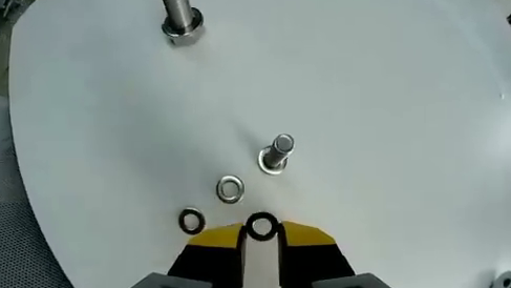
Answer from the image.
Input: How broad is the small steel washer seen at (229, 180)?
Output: 0.019 meters
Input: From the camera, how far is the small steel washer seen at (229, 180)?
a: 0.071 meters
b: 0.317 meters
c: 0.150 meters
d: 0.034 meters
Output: c
